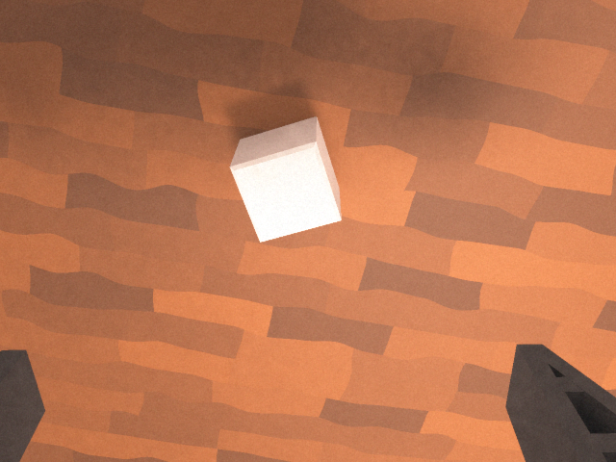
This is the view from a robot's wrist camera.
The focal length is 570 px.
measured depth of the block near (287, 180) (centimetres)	15.0
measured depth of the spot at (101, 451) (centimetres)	23.5
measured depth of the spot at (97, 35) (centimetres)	15.7
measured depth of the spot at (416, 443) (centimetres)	22.9
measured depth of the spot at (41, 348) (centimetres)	21.0
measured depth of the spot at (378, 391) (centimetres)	21.6
